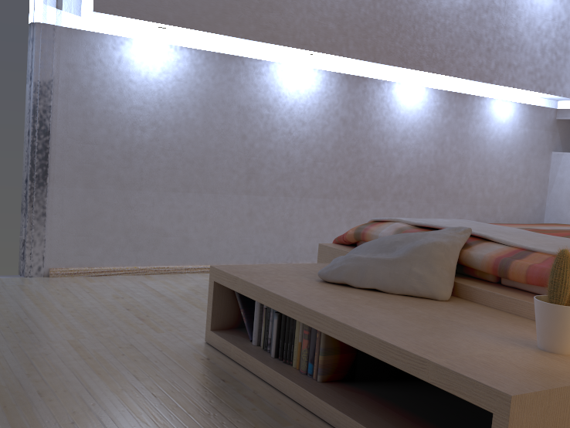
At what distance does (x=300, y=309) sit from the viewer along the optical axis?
210cm

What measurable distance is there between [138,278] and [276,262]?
3.13ft

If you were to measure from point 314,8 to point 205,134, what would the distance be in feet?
3.26

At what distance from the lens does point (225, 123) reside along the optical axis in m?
4.11

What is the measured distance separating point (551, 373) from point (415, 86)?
3494mm

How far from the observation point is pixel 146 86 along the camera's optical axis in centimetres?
384

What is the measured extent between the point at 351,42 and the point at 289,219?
1172 mm

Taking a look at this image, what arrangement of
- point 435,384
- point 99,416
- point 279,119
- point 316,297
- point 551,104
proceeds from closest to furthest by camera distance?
1. point 435,384
2. point 99,416
3. point 316,297
4. point 279,119
5. point 551,104

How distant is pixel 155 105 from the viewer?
12.7 feet

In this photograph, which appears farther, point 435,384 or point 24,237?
point 24,237

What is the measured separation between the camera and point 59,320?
2853mm

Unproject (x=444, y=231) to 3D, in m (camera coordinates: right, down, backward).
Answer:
(0.60, 0.07, -2.58)

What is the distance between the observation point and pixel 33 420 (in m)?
1.84

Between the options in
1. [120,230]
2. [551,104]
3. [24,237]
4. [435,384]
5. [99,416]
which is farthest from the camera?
[551,104]

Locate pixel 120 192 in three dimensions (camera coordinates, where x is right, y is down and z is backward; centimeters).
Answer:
(-91, -12, -383)

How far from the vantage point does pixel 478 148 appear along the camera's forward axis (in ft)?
17.1

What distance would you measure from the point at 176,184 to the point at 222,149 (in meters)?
0.35

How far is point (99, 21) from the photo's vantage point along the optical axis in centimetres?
367

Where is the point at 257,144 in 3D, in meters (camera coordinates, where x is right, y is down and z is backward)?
(-0.17, -0.43, -4.23)

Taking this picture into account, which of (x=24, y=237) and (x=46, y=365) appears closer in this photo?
(x=46, y=365)

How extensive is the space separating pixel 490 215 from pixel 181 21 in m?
2.95

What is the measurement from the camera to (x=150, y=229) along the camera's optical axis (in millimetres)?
3948

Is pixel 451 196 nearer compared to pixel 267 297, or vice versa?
pixel 267 297
